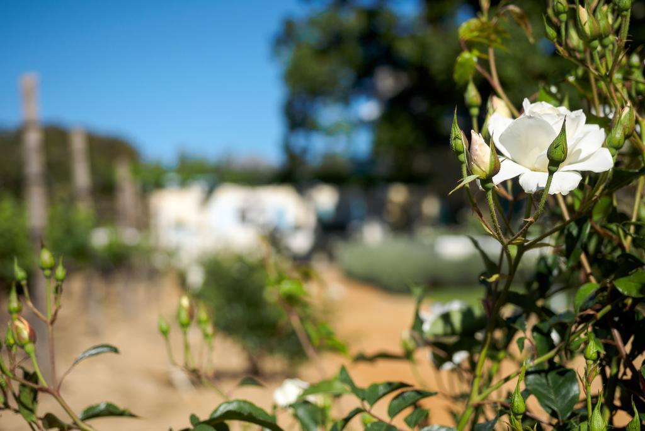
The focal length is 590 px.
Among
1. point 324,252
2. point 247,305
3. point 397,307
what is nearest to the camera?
point 247,305

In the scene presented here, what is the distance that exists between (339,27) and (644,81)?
11571mm

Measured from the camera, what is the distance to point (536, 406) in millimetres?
1575

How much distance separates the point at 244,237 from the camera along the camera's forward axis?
1486cm

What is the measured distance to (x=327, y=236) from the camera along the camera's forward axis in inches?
659

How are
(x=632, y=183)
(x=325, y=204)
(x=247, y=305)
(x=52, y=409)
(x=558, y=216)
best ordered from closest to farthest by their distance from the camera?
(x=632, y=183), (x=558, y=216), (x=52, y=409), (x=247, y=305), (x=325, y=204)

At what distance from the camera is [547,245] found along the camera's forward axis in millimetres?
515

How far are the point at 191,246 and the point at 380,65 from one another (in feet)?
20.4

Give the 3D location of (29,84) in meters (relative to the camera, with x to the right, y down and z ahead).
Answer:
(-2.21, -0.98, 4.44)

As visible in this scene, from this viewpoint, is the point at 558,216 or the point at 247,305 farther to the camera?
the point at 247,305

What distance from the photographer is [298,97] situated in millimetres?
12852

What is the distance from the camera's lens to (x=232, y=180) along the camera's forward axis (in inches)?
683

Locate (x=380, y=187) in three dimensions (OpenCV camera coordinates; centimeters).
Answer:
(145, -71, 1486)

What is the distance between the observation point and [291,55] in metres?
12.1

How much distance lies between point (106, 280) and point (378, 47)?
23.3ft

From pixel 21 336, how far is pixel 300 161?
44.1ft

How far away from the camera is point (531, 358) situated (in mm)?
667

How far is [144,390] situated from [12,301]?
155 inches

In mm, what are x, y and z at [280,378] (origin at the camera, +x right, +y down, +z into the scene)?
(-330, 1286, 4648)

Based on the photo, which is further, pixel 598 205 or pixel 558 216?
pixel 558 216

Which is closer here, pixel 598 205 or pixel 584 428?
pixel 584 428

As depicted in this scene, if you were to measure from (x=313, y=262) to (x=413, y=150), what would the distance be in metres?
4.35

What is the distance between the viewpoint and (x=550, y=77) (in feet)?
2.42
